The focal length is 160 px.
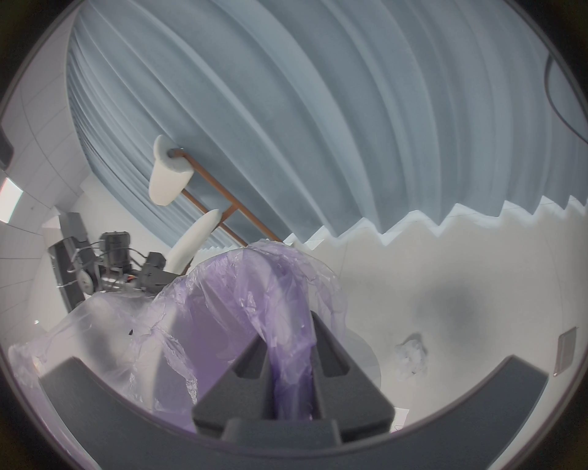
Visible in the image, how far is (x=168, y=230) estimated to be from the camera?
1.637 metres

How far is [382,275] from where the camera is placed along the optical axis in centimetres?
47.4

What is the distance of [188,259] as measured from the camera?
0.447 metres

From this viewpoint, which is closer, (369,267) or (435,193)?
(435,193)

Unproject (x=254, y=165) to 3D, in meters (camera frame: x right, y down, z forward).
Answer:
(-0.147, -0.264, 0.557)

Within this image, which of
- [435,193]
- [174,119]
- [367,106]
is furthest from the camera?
[174,119]

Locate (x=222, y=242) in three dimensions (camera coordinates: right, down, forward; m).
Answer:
(-0.587, 0.061, 1.246)

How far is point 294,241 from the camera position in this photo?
34.52 inches

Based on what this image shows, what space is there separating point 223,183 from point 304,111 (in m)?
0.474

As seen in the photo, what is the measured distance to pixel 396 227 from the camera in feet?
1.770

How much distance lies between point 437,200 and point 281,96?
21.91 inches

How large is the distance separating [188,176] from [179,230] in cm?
114.6

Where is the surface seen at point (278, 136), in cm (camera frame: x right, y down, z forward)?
(-4.4, -28.9, 41.8)

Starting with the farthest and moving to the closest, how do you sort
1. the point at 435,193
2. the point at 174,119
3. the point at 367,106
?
the point at 174,119
the point at 435,193
the point at 367,106

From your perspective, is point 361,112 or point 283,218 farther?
point 283,218

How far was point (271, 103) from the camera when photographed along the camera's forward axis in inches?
14.15

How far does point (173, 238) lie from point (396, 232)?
2.300 metres

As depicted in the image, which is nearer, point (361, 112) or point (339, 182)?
point (361, 112)

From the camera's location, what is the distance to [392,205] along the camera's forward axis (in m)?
0.471

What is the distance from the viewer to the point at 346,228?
65.3 cm

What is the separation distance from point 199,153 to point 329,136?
1.771 ft

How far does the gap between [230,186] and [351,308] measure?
70.2cm

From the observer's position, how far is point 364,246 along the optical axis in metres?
0.592
